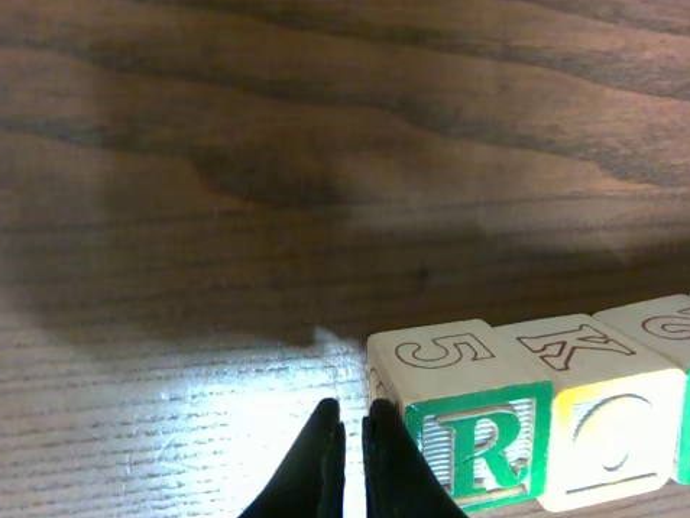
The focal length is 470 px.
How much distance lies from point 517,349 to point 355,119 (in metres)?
0.061

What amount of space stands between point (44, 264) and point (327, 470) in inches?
2.76

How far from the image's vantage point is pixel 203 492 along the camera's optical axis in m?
0.115

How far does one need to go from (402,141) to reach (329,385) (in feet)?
0.196

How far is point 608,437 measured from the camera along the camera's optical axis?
3.67 inches

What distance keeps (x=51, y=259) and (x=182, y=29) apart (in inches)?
2.07

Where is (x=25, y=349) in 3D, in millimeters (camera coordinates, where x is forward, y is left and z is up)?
(99, 67, -19)

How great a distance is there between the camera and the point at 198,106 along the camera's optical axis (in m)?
0.093

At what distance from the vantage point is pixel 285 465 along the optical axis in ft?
0.221

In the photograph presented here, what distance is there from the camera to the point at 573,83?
105 mm

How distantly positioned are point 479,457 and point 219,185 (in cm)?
7.5

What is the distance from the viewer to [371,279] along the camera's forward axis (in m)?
0.109

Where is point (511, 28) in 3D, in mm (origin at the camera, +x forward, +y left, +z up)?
(100, -36, 49)

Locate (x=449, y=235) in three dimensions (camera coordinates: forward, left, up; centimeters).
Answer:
(10.9, -2.4, 0.6)

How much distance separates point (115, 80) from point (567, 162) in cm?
9.9

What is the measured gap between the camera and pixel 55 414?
104 mm

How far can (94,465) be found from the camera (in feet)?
0.356

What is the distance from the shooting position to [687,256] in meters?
0.123
